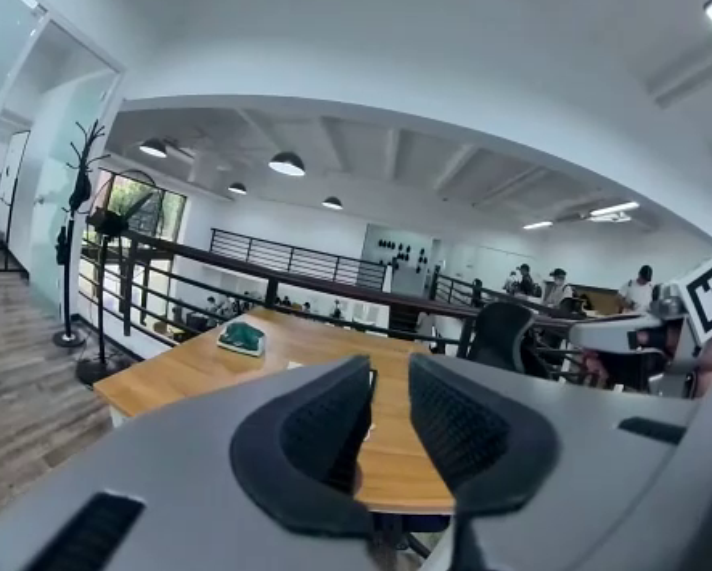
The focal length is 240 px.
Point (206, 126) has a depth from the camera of 4.42 m.
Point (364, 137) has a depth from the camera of 4.55 m.
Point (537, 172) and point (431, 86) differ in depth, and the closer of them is point (431, 86).
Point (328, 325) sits 1.40 m from the camera.
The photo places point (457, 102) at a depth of 1.20 m.
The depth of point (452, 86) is 1.19 m.
